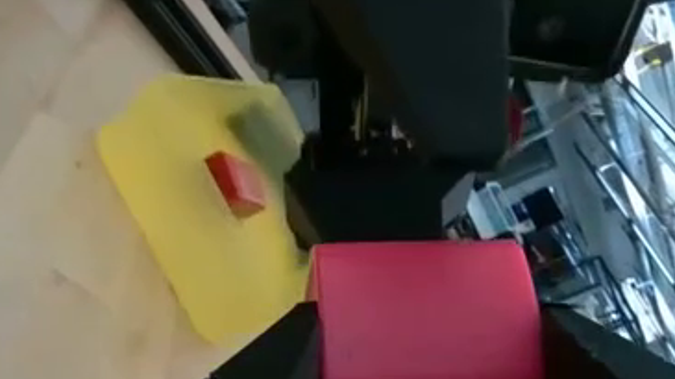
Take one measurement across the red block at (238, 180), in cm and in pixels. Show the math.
Physical size: about 6.1 cm
Endpoints: (222, 152), (256, 211)
Size in the image = sqrt((256 - 222)^2 + (211 - 152)^2) = 68 px
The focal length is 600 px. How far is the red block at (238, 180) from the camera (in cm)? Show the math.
Distance = focal length * physical size / size in the image = 600 * 6.1 / 68 = 53.8 cm
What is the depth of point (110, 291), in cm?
34.7
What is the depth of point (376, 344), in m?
0.097
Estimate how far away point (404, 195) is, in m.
0.177
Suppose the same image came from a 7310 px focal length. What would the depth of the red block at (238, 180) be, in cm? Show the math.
Distance = focal length * physical size / size in the image = 7310 * 6.1 / 68 = 655.8 cm
